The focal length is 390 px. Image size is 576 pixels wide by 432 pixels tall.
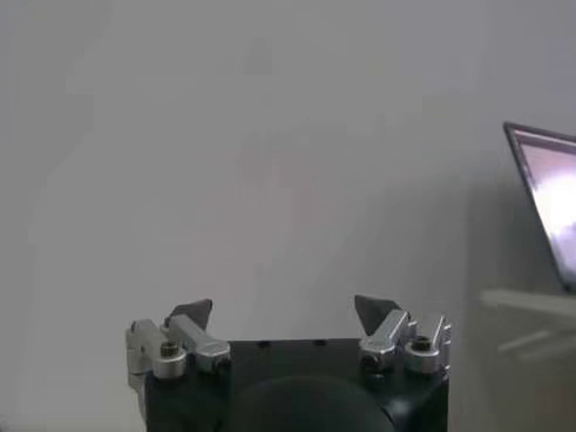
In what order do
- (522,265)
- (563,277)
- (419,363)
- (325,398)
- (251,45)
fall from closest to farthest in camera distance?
(325,398) < (419,363) < (563,277) < (251,45) < (522,265)

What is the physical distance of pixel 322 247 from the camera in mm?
560

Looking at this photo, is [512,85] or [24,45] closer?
[24,45]

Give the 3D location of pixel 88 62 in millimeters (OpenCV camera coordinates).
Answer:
(-266, -204, 506)

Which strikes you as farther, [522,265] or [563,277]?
[522,265]

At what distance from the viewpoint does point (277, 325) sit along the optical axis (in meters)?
0.537

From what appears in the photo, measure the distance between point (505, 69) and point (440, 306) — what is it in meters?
0.408

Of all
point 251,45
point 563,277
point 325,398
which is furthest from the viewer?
point 251,45

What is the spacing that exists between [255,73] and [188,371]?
0.483 m

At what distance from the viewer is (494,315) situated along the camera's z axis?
61.8 cm

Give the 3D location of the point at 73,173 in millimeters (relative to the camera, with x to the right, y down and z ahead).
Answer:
(-281, -56, 494)

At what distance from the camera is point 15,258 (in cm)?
47.3

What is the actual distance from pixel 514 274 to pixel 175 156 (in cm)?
55.8

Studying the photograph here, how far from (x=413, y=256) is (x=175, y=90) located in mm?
421

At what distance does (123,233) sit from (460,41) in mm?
600

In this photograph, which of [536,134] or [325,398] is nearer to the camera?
[325,398]

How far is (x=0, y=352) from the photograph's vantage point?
0.460 m

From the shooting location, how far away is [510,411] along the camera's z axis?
609 mm

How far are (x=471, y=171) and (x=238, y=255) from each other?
39.3 cm

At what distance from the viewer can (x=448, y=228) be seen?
2.000ft

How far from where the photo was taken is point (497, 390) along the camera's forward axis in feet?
1.989

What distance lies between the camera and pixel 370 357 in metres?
0.156

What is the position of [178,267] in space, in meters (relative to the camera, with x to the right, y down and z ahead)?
(-0.147, 0.069, 0.514)
